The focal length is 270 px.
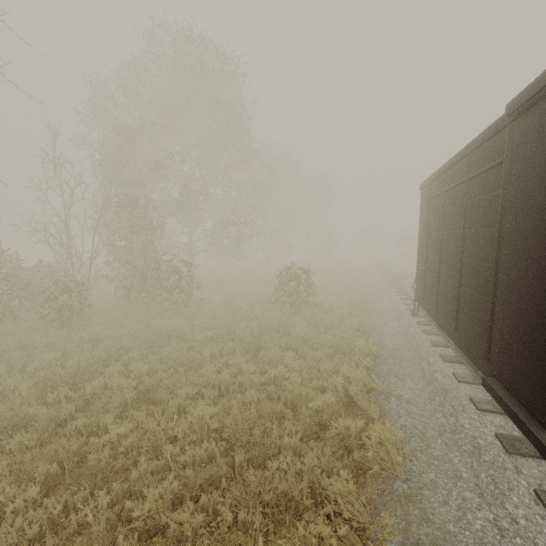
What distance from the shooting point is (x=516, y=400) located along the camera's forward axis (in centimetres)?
323

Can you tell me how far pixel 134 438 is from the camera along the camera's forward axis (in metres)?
4.83

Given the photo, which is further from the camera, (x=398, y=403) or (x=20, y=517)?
(x=398, y=403)

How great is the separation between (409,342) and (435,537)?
6161 millimetres

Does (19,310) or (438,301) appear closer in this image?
(438,301)

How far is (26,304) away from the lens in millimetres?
12828

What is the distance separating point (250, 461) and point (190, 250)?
19026 mm

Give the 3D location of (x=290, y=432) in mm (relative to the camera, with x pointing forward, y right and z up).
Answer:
(4785, 307, -2804)

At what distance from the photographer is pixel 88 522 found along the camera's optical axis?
3775 mm

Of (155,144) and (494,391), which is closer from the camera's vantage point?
(494,391)

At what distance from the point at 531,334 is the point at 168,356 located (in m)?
8.54

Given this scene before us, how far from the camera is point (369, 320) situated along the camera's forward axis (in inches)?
438

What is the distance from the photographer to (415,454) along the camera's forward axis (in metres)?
4.23

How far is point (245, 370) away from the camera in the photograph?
7363 mm

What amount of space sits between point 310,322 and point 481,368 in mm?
7860

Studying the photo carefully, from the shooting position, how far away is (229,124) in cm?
1672

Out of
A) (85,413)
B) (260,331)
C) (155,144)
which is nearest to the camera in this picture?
(85,413)

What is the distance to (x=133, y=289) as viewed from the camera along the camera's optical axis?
43.9 ft

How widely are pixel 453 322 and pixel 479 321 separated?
1.18 metres

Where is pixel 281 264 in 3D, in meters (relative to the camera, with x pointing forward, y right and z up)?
(32.16, 1.06, 1.06)

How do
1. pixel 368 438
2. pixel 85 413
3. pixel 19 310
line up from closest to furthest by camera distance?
pixel 368 438, pixel 85 413, pixel 19 310

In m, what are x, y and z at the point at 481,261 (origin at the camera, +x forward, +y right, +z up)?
(4.25, 3.25, 0.18)
